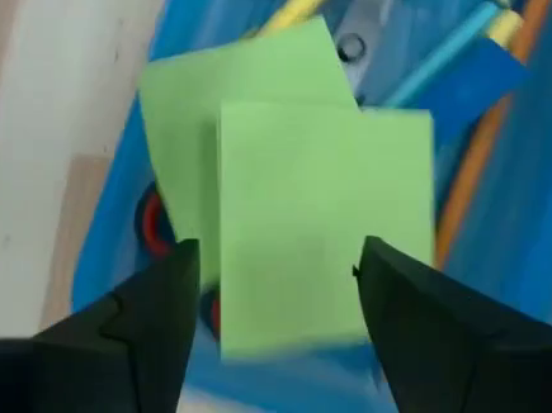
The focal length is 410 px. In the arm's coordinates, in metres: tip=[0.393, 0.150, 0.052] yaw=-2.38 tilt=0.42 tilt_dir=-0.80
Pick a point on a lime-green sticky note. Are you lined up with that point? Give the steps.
Lime-green sticky note: pixel (328, 176)
Going straight down, the gripper lands at: (275, 251)
Gap right in the image ≈ 0.016 m
Gap up in the image ≈ 0.023 m
Image right, in the arm's axes = (cos(yaw), sin(yaw)) = (cos(-2.38), sin(-2.38)) = (-0.724, -0.690)
Image up, in the arm's axes = (-sin(yaw), cos(yaw)) = (0.690, -0.724)
Move = gap right × image right + gap up × image up = 0.016 × (-0.724, -0.690) + 0.023 × (0.690, -0.724) = (0.004, -0.028) m
Target = tip + move = (0.393, 0.150) + (0.004, -0.028) = (0.397, 0.122) m
Distance to move = √(0.004² + (-0.028)²) = 0.028 m
Lined up (within 0.02 m)? 0.028 ≥ 0.02, so no
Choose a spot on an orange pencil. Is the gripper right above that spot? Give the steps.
Orange pencil: pixel (466, 183)
Going straight down, the gripper lands at: (275, 251)
Gap right in the image ≈ 0.080 m
Gap up in the image ≈ 0.025 m
Image right, in the arm's axes = (cos(yaw), sin(yaw)) = (cos(-2.38), sin(-2.38)) = (-0.724, -0.690)
Image up, in the arm's axes = (-sin(yaw), cos(yaw)) = (0.690, -0.724)
Move = gap right × image right + gap up × image up = 0.080 × (-0.724, -0.690) + 0.025 × (0.690, -0.724) = (-0.041, -0.073) m
Target = tip + move = (0.393, 0.150) + (-0.041, -0.073) = (0.352, 0.077) m
Distance to move = √((-0.041)² + (-0.073)²) = 0.084 m
Lined up (within 0.02 m)? 0.084 ≥ 0.02, so no
